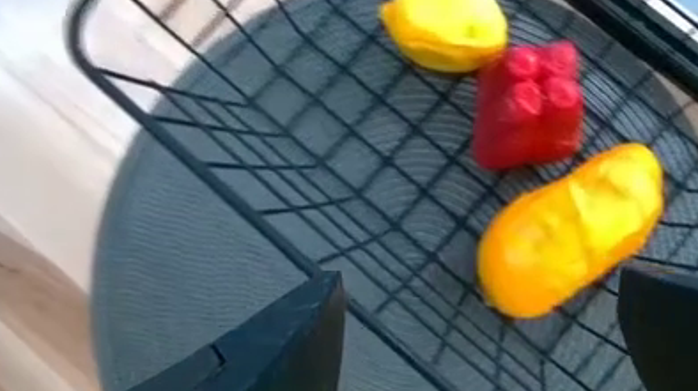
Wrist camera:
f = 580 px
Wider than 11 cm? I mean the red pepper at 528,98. no
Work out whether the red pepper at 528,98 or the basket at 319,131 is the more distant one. the basket
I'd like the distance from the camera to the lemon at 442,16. about 30.7 cm
